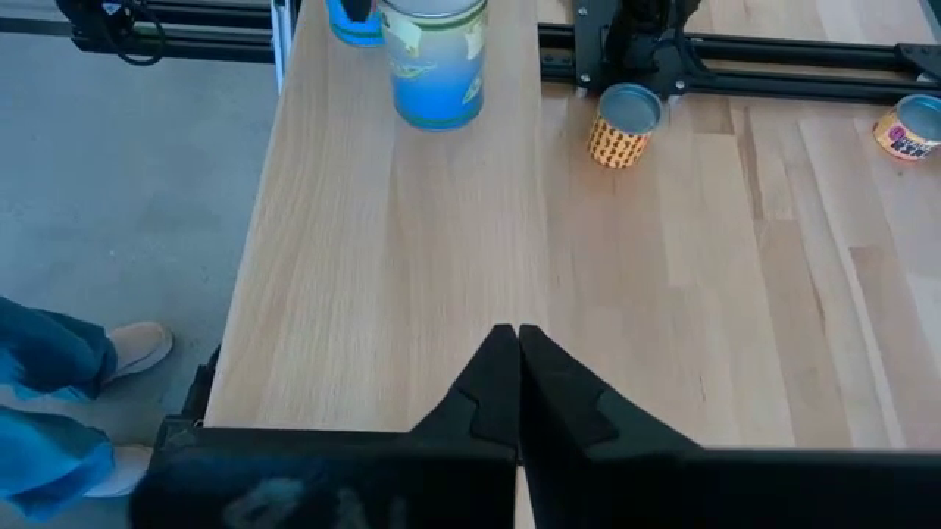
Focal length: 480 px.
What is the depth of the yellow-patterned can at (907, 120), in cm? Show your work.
True size ≈ 6.7 cm
Edge pixels: (907, 97), (907, 159)
Apparent size = 159 - 97 = 62 px
Distance = focal length · true size / apparent size = 480 · 6.7 / 62 = 51.9 cm
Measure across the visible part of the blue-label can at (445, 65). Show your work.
True size ≈ 5.9 cm
Edge pixels: (390, 65), (482, 65)
Apparent size = 482 - 390 = 92 px
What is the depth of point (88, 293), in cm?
126.4
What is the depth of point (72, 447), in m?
0.895
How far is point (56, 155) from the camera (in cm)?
144.1
